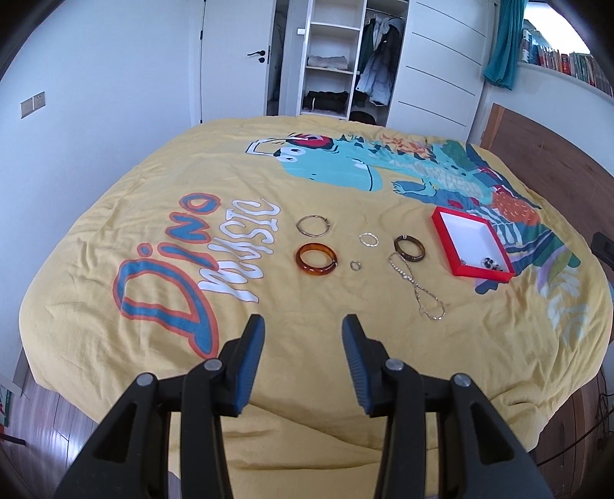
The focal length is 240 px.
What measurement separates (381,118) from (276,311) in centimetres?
192.0

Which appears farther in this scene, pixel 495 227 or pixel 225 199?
pixel 495 227

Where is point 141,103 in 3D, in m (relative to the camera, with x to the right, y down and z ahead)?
(-1.238, -1.186, 1.179)

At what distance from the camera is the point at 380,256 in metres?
0.453

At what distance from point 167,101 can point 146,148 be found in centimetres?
51.7

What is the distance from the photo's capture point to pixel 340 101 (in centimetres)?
149.2

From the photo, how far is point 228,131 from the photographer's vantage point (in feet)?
3.095

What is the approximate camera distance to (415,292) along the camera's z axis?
398 mm

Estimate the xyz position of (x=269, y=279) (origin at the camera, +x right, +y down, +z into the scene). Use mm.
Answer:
(-56, 33, 377)

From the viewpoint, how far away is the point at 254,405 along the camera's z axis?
0.786ft

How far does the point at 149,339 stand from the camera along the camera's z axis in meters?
0.261

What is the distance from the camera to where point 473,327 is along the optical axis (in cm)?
34.4

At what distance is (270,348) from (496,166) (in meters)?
1.342

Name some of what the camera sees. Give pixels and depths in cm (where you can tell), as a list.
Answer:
- yellow dinosaur bedspread [154,238]: 41.3 cm
- dark brown bangle [409,248]
- tiny ring [355,265]
- small silver hoop [368,239]
- door [234,61]: 142.5 cm
- amber bangle [316,259]

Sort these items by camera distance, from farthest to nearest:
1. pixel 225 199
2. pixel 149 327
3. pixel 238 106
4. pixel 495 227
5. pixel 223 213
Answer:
pixel 238 106 > pixel 495 227 > pixel 225 199 > pixel 223 213 > pixel 149 327

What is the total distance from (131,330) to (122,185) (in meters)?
0.564

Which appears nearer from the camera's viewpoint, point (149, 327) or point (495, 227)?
point (149, 327)

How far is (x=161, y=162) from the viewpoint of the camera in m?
0.704
